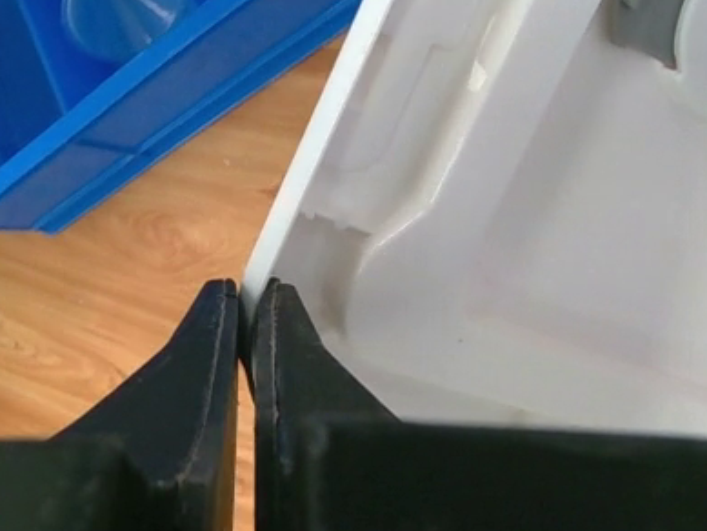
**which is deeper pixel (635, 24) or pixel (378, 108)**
pixel (635, 24)

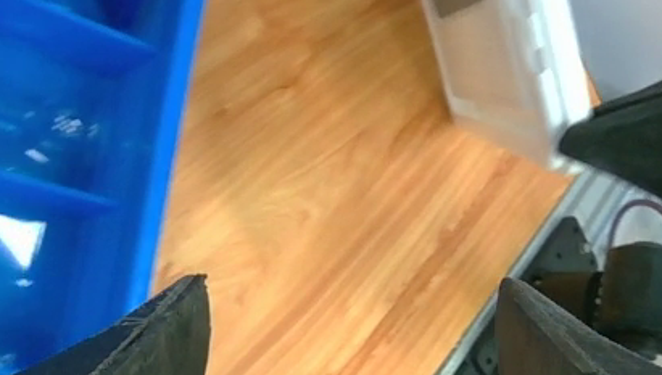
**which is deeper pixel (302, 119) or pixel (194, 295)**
pixel (302, 119)

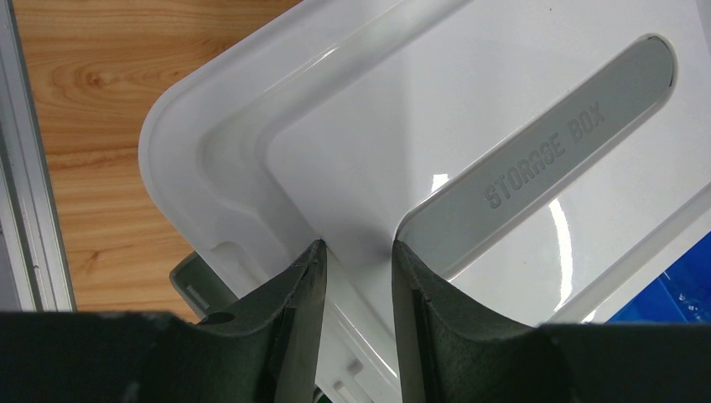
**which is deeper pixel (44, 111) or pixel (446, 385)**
pixel (44, 111)

